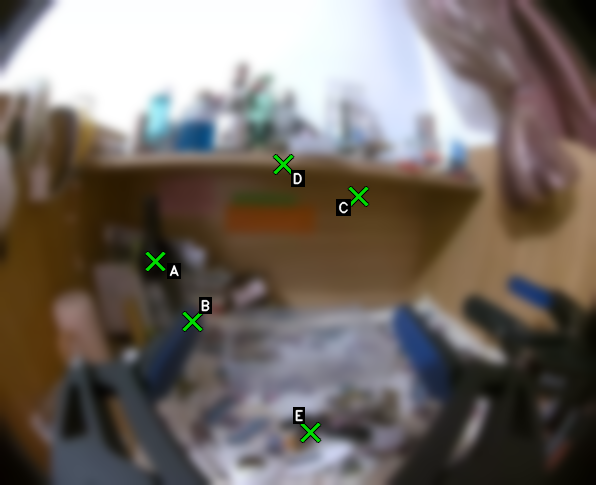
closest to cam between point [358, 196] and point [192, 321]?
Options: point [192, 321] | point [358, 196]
point [192, 321]
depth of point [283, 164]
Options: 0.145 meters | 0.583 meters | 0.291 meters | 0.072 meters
0.291 meters
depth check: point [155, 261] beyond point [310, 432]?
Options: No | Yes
Yes
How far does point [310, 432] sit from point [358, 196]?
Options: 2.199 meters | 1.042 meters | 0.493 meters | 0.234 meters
0.493 meters
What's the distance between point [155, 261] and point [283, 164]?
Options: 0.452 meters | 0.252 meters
0.252 meters
